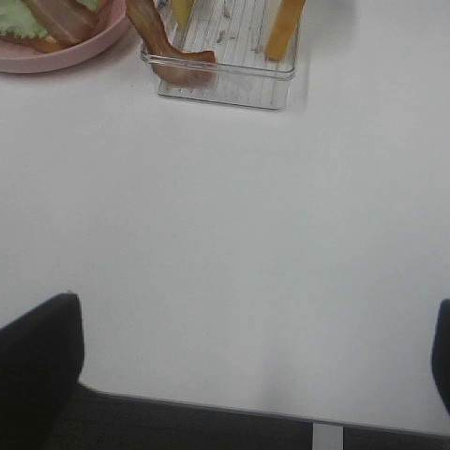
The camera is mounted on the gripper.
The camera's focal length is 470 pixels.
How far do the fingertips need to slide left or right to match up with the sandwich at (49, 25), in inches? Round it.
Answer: Left by 7 inches.
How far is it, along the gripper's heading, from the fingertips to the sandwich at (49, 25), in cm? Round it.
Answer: 36 centimeters.
